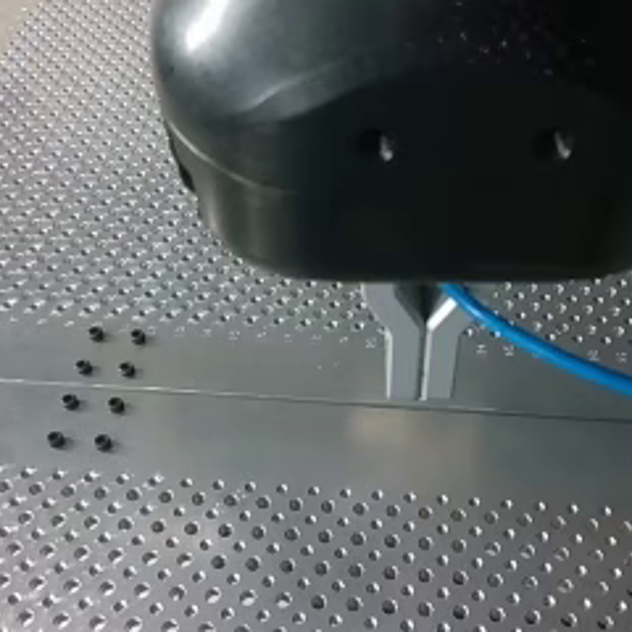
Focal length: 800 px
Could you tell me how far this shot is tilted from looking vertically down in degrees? 43
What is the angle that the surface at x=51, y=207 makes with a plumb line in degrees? 90
